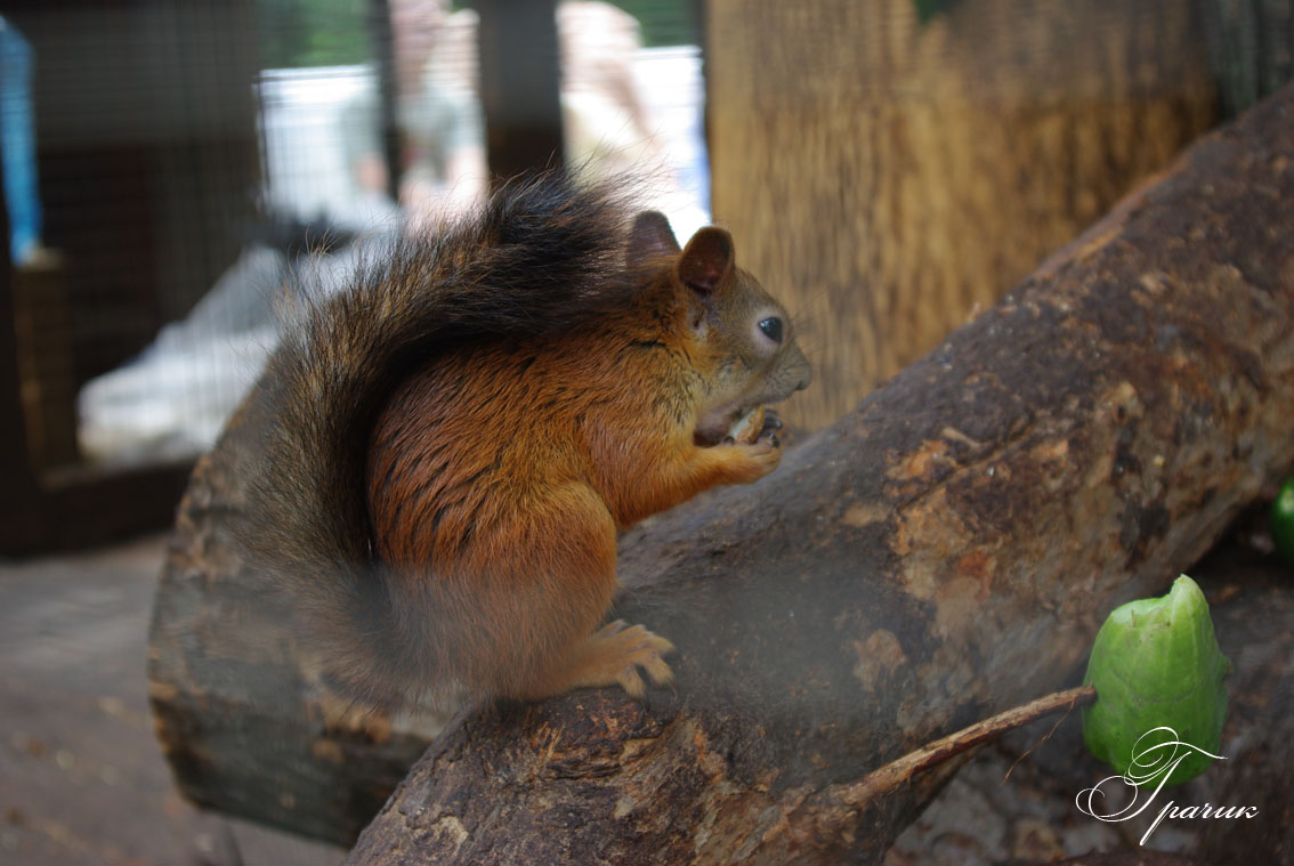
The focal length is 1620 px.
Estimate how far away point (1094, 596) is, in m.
0.58
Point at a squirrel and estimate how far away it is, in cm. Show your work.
Location: (509, 442)
Edge pixels: (307, 628), (730, 236)
Size in pixels = sqrt((730 - 307)^2 + (628 - 236)^2) = 577 px
True size ≈ 19.1 cm
Distance = focal length * true size / size in pixels = 1620 * 19.1 / 577 = 53.6 cm
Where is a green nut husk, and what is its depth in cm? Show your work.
Location: (1158, 689)
Edge pixels: (1146, 785), (1181, 575)
Size in pixels = sqrt((1181 - 1146)^2 + (785 - 575)^2) = 213 px
True size ≈ 6.4 cm
Distance = focal length * true size / size in pixels = 1620 * 6.4 / 213 = 48.7 cm
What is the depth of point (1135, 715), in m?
0.49
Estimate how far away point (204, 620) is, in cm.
73.1
